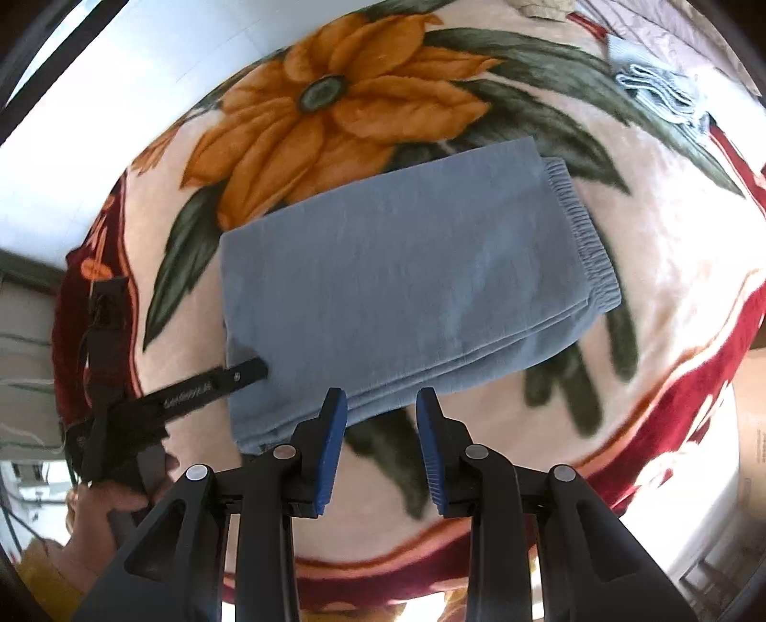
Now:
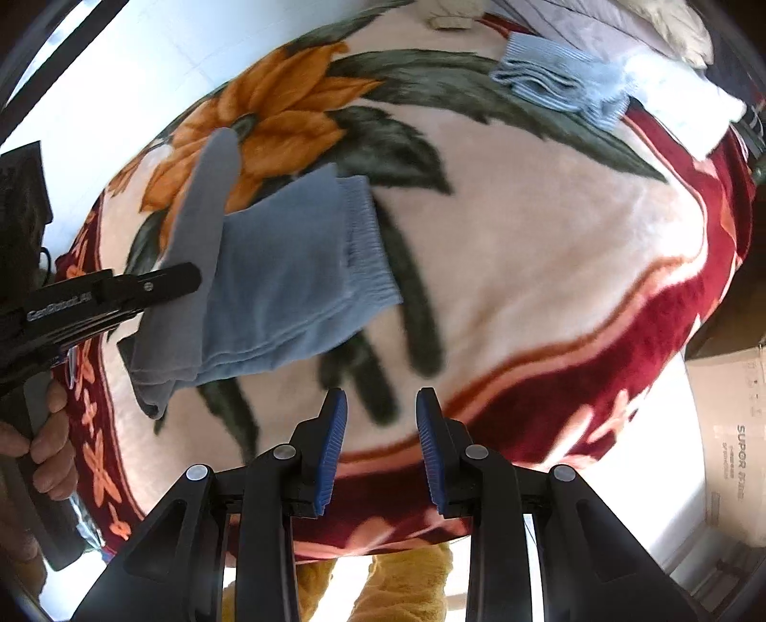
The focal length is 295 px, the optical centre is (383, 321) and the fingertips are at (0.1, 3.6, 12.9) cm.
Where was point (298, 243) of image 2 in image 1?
[503, 229]
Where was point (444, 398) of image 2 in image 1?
[636, 399]
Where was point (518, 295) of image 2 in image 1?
[681, 299]
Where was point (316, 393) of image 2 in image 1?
[519, 410]
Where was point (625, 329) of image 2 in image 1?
[732, 329]
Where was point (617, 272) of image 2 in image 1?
[729, 279]
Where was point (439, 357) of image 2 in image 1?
[636, 361]
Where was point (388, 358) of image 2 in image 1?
[596, 364]
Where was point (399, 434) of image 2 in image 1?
[599, 441]
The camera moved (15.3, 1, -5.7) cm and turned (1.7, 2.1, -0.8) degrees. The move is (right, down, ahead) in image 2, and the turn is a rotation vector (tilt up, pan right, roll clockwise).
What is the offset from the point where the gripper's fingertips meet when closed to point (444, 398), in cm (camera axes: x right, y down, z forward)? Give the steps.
Match in image 1: (636, 399)
Lens distortion: too large to triangulate
Estimated depth: about 23.4 cm
Right of the camera: about 5.1 cm
Down from the camera: about 6.4 cm
Offset = (right, down, depth) - fingertips = (5.1, 6.4, 23.4) - (0.1, 3.6, 12.9) = (5.0, 2.8, 10.5) cm
If I closed now, would that point be between the fingertips? no
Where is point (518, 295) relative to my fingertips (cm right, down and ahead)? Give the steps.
Match in image 1: (681, 299)
Lens distortion: too large to triangulate
Estimated depth: about 23.0 cm
Right of the camera: about 11.4 cm
Down from the camera: about -2.2 cm
Offset = (right, down, depth) - fingertips = (11.4, -2.2, 23.0) - (0.1, 3.6, 12.9) = (11.3, -5.8, 10.1) cm
If I closed now, would that point be between the fingertips? no
